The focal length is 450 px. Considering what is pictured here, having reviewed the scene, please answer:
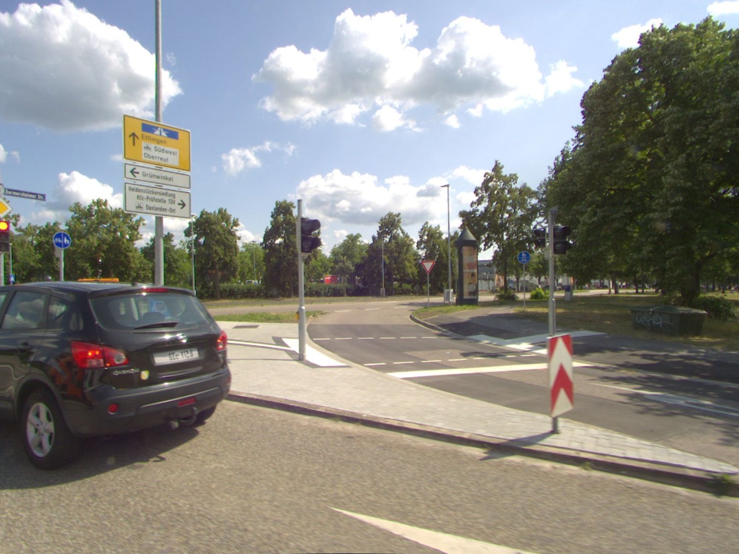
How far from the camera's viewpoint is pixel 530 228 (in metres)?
40.4

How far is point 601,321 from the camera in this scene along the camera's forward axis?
60.0ft

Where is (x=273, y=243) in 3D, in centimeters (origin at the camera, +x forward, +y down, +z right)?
(5394, -393, -1156)

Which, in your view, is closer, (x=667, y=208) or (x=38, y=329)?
(x=38, y=329)

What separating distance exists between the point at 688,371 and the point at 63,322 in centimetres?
1049

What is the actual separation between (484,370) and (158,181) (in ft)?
32.6

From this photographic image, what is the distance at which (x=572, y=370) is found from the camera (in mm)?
5116

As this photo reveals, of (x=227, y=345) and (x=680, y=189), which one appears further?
(x=680, y=189)

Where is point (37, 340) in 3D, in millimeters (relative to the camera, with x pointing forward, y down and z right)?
(3823, 536, -2920)

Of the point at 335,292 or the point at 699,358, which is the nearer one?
the point at 699,358

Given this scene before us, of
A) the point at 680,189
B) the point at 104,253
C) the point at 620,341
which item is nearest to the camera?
the point at 620,341

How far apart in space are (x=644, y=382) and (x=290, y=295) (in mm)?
49927

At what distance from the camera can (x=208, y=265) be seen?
4729cm

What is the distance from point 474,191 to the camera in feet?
131

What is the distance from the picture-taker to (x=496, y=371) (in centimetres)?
920

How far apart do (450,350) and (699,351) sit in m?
5.74

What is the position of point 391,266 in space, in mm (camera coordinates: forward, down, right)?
(66941, -1439, 3156)

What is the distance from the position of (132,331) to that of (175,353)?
1.37 feet

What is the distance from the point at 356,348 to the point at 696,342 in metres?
8.82

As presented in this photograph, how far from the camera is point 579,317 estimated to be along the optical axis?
65.1 feet

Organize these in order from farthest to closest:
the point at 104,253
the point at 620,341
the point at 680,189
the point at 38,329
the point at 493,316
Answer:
the point at 104,253 → the point at 493,316 → the point at 680,189 → the point at 620,341 → the point at 38,329

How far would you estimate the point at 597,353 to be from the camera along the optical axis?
37.4 feet

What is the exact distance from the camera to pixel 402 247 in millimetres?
69757
